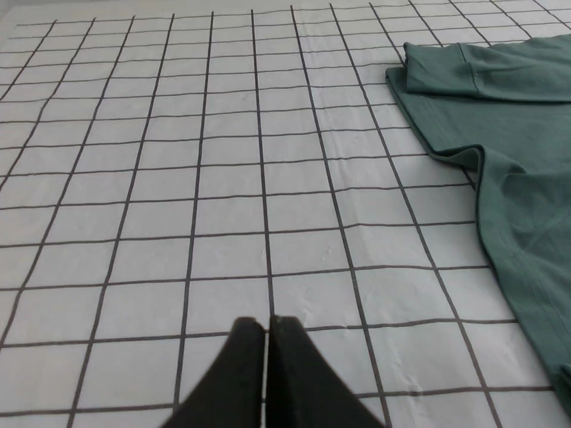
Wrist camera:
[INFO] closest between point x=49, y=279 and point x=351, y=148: Point x=49, y=279
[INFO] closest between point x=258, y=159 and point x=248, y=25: Point x=258, y=159
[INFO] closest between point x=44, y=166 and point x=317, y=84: Point x=44, y=166
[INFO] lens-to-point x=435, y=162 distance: 41.3 centimetres
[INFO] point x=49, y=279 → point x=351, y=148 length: 24.3 centimetres
